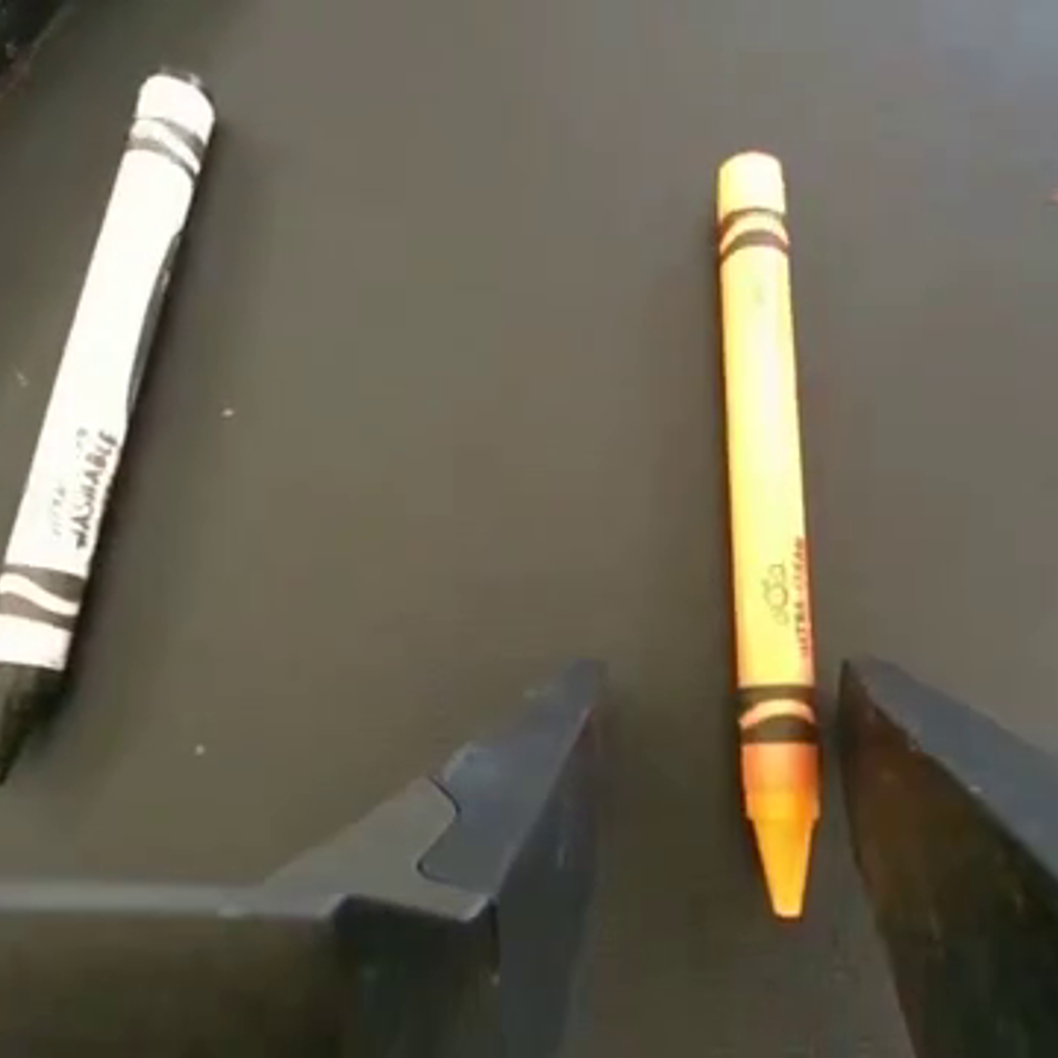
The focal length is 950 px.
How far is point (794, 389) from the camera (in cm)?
11.7
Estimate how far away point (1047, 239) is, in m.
0.129
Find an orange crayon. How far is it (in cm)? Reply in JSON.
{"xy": [762, 530], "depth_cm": 11.0}
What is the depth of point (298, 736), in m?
0.109
